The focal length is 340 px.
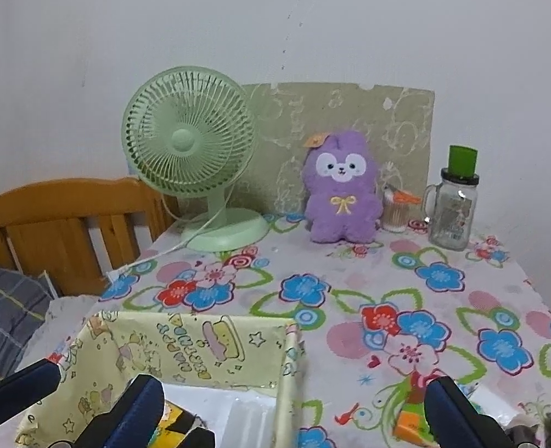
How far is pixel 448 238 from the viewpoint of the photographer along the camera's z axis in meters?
0.56

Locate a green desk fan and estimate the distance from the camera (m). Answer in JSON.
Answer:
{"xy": [192, 151], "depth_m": 0.491}

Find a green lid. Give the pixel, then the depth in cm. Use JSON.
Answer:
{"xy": [462, 161], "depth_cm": 51.3}

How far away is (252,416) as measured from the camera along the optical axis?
271mm

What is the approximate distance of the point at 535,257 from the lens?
66.9cm

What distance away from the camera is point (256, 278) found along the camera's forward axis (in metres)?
0.51

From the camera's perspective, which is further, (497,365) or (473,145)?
(473,145)

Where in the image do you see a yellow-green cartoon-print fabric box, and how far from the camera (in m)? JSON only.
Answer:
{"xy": [197, 343], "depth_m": 0.281}

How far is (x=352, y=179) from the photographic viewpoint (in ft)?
1.94

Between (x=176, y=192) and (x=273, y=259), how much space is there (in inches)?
7.80

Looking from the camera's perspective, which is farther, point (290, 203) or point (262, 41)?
point (290, 203)

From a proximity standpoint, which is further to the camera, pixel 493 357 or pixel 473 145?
pixel 473 145

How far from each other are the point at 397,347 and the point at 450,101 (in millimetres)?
515

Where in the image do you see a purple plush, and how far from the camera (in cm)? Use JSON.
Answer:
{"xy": [340, 195], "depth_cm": 58.7}

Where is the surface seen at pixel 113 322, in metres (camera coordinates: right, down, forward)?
(-0.155, 0.087, 0.286)

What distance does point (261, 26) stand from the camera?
604mm

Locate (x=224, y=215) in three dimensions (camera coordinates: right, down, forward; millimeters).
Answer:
(-98, -18, 654)

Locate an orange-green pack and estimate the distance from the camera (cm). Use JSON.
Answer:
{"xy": [411, 420], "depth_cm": 23.6}

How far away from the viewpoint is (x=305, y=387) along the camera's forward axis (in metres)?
0.31

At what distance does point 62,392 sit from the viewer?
211mm

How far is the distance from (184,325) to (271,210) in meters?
0.50

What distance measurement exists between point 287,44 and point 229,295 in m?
0.49
